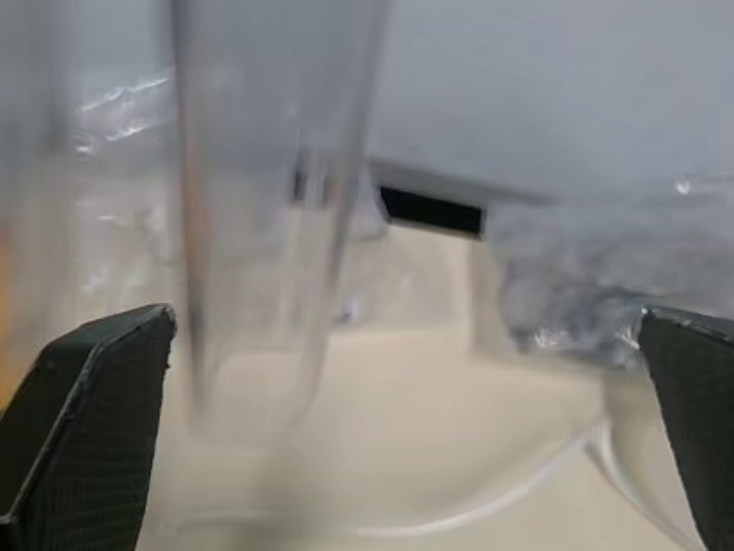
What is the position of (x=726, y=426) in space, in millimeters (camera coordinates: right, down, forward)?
(40, 17, 83)

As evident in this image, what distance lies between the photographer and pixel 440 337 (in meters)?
0.405

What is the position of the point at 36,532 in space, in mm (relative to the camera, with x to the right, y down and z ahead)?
(-28, 22, 56)

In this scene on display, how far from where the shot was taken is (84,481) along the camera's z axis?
0.211ft

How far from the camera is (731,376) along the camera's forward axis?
0.269 ft

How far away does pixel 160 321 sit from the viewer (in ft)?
0.294

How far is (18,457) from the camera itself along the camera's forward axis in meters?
0.058

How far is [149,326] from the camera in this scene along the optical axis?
85 millimetres

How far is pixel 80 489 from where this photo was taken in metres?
0.063

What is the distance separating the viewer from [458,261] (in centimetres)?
42.8

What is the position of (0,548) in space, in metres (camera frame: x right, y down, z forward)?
(-0.030, 0.022, 0.053)

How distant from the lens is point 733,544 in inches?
3.19
